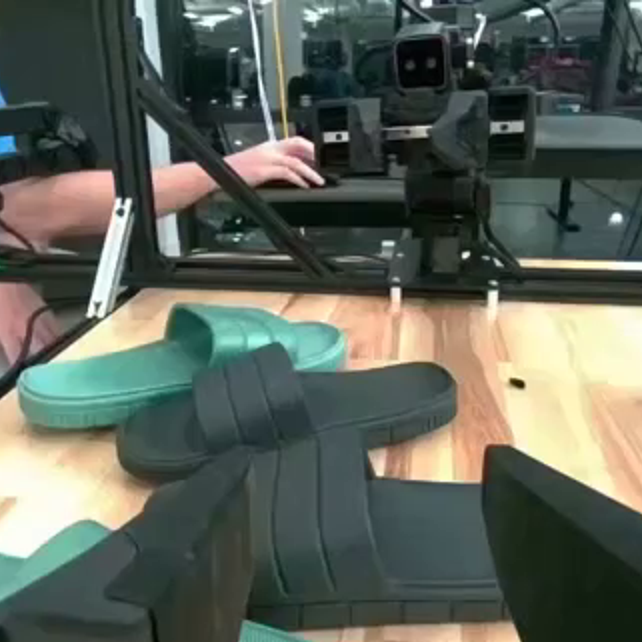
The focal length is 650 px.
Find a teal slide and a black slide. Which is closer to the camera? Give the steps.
Teal slide: pixel (79, 393), depth ≈ 45.2 cm
Black slide: pixel (257, 407), depth ≈ 40.5 cm
Depths: 40.5 < 45.2
Closer: black slide
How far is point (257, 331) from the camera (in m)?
0.516
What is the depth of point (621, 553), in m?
0.069
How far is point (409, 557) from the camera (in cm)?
31.0
